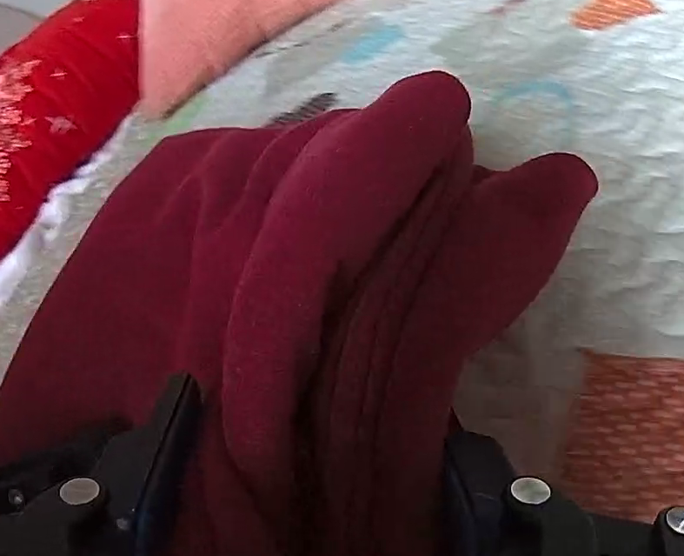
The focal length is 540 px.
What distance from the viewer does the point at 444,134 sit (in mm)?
125

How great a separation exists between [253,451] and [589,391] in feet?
0.39

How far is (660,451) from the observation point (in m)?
0.14

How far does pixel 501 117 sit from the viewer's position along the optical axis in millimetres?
280

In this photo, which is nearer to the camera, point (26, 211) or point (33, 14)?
point (26, 211)

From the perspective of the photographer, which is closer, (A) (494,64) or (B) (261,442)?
(B) (261,442)

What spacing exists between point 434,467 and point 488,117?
0.785ft

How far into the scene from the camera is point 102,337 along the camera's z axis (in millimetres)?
162

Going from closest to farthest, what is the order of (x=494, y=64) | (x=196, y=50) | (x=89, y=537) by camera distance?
(x=89, y=537) → (x=494, y=64) → (x=196, y=50)

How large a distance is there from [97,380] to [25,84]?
0.68 m

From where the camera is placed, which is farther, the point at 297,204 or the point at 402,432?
the point at 297,204

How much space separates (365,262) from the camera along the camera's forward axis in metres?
0.11

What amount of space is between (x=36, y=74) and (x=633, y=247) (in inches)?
30.33

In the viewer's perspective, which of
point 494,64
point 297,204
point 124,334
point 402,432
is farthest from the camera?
point 494,64

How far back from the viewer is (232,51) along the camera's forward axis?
570 mm

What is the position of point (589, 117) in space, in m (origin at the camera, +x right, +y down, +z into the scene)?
(0.126, -0.078, 0.241)

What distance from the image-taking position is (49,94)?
0.64 meters

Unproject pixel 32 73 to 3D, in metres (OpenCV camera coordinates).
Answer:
(-0.444, -0.295, 0.644)

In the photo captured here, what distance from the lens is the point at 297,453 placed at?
0.317 ft

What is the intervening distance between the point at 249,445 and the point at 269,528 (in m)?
0.02

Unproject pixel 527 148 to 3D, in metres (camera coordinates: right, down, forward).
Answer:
(0.094, -0.064, 0.253)

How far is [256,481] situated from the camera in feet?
0.30

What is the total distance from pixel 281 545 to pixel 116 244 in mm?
127
